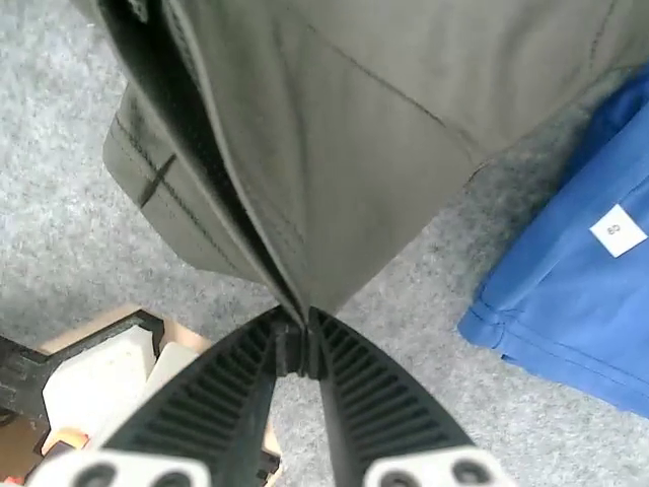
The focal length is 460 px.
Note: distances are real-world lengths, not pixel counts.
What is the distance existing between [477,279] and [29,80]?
0.720 ft

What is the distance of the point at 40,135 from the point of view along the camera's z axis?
0.197 meters

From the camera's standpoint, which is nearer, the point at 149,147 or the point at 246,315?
the point at 149,147

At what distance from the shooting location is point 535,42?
0.178 meters

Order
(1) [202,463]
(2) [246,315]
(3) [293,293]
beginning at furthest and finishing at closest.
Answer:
1. (2) [246,315]
2. (3) [293,293]
3. (1) [202,463]

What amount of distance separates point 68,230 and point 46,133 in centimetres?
4.5

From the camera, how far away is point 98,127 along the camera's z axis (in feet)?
0.645

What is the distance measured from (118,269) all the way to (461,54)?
18.2 cm

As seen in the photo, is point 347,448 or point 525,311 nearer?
point 347,448

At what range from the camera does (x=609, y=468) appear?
287 mm

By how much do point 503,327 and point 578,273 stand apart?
3.9 cm

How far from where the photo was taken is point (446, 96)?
0.190 m

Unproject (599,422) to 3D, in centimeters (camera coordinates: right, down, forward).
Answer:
(16.3, 10.7, 26.9)

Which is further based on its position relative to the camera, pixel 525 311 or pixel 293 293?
pixel 525 311

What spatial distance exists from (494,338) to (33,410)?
0.244 m

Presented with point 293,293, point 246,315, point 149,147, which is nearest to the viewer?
point 293,293

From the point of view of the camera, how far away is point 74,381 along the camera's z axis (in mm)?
231

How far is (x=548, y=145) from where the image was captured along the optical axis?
0.208m

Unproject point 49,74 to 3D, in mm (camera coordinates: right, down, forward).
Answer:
(-111, -67, 188)

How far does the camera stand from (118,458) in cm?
7.2

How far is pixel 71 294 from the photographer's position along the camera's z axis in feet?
0.743

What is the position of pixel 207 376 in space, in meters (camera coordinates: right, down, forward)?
(-0.024, 0.030, 0.099)

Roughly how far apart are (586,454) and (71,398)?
0.296m
